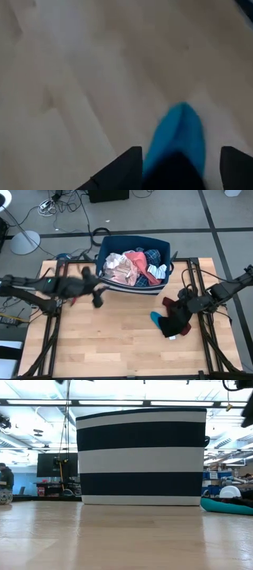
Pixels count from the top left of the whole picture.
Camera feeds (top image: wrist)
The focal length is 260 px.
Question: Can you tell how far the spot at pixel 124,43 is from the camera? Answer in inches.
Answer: The spot at pixel 124,43 sits about 14.6 inches away.

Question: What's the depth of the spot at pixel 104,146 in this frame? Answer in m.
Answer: I'd estimate 0.323 meters.

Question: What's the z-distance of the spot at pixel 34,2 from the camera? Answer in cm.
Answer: It's roughly 48.2 centimeters from the lens.

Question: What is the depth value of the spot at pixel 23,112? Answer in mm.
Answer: Estimated at 396 millimeters.

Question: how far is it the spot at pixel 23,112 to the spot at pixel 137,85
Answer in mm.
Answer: About 177 millimeters apart.

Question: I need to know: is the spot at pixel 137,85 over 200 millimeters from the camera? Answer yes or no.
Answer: yes

